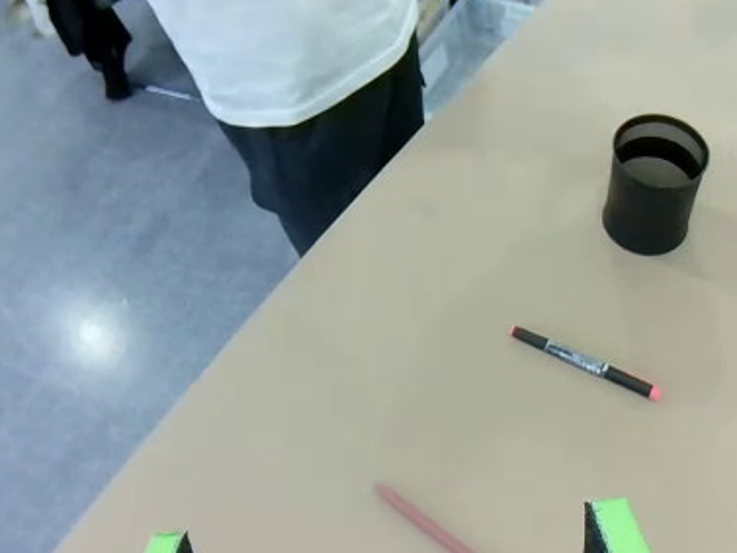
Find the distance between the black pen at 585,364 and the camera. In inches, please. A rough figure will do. 22 in
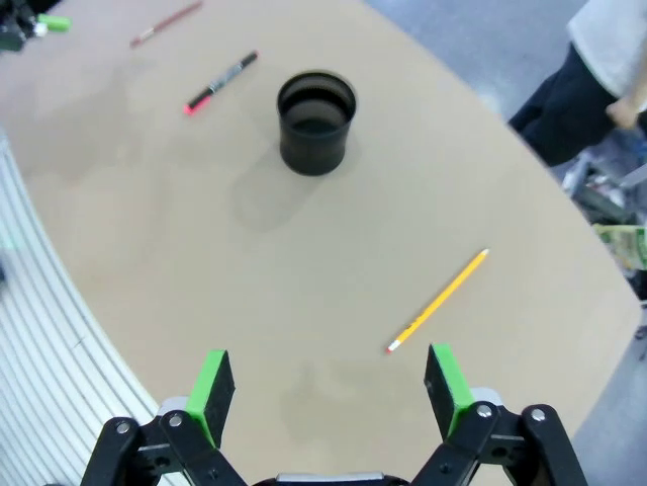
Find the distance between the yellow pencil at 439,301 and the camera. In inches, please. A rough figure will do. 16 in
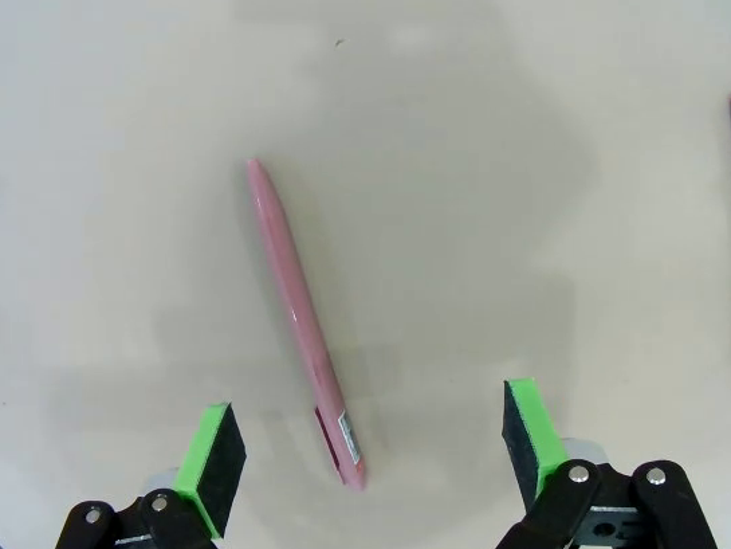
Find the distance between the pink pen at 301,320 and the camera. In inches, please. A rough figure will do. 7 in
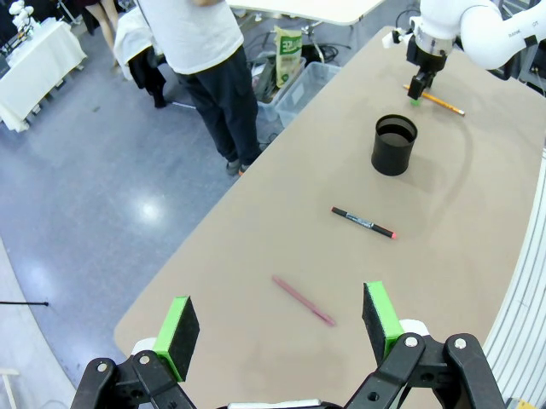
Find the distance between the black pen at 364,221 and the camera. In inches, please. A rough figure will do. 22 in
